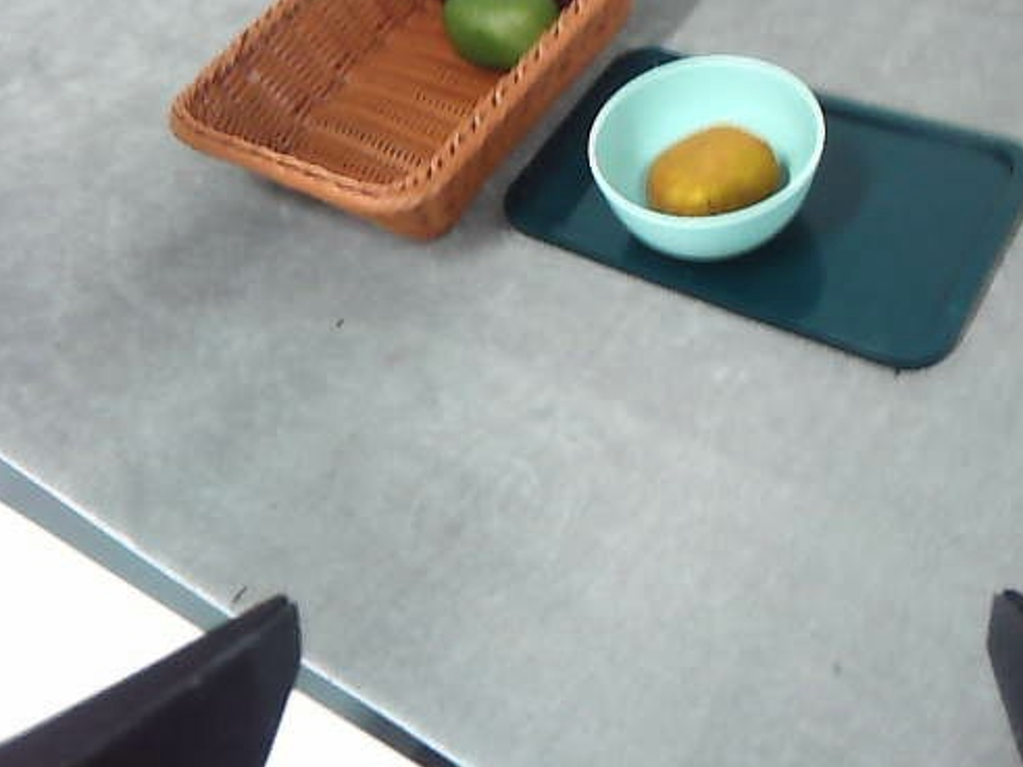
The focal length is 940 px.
Input: If you read the photo like a line of English text, does the golden fruit come after or before the middle?
A) after B) before
Output: A
Input: Would shoving the golden fruit rightward bring it closer to the middle of the picture?
A) no B) yes
Output: A
Input: Pulling the dark tray near (911, 232) to centre it in the picture: is the leading edge its right or left side?
A) right B) left
Output: B
